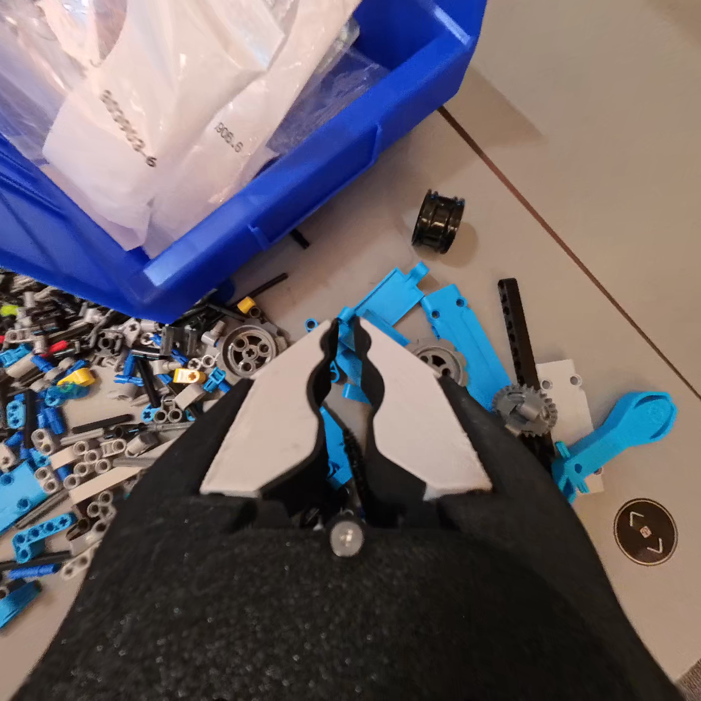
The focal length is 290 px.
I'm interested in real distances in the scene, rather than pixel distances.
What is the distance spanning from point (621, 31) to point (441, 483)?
1.070 ft

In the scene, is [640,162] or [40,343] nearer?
[40,343]

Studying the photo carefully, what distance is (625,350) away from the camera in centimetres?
17.6

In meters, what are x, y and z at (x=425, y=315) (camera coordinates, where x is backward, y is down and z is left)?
(-0.178, -0.021, -0.045)

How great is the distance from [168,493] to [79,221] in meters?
0.14

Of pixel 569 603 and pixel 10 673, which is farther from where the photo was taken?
pixel 10 673

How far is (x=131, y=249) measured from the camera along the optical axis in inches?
6.07

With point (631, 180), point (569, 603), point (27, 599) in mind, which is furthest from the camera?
point (631, 180)

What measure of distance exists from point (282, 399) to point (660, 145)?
0.939 feet

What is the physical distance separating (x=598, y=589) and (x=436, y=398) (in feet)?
0.16

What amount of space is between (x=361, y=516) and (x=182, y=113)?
0.651 feet

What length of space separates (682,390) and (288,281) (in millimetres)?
242

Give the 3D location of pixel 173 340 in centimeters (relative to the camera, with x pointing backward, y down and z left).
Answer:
(-16.8, -0.6, 10.1)

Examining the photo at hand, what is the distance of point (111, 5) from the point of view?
10.2 cm

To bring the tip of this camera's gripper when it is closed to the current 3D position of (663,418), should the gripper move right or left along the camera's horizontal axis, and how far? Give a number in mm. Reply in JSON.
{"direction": "right", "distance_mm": 172}

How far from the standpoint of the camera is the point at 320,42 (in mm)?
126

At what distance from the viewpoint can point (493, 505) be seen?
60mm

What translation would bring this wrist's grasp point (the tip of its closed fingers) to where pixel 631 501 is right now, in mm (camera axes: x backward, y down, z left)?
(-13, 100, -159)

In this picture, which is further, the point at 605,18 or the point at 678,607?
the point at 605,18

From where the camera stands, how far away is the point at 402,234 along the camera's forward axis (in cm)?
18.4

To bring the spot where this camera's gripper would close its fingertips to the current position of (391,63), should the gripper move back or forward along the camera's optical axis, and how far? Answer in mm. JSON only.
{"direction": "forward", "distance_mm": 21}

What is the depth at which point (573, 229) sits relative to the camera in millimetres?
184

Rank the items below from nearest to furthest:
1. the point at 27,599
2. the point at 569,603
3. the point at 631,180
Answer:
the point at 569,603 → the point at 27,599 → the point at 631,180

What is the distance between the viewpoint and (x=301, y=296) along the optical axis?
7.03 inches

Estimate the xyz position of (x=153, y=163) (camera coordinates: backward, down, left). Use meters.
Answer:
(-0.121, -0.077, 0.081)

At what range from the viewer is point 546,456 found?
0.15 m

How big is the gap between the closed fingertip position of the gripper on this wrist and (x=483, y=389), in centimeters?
8.5
